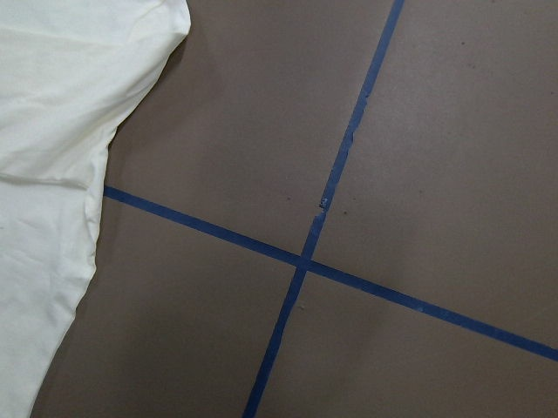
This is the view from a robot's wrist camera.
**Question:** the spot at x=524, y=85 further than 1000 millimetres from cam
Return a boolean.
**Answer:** false

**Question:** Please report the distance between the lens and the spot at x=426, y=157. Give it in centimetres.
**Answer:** Estimated at 38.4 centimetres.

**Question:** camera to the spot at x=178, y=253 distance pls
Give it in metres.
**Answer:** Roughly 0.367 metres.

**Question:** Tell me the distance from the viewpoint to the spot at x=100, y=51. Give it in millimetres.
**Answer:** I'd estimate 405 millimetres.

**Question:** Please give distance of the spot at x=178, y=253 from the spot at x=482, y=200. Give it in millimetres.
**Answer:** My estimate is 286 millimetres.

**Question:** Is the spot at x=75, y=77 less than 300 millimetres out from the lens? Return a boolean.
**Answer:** false

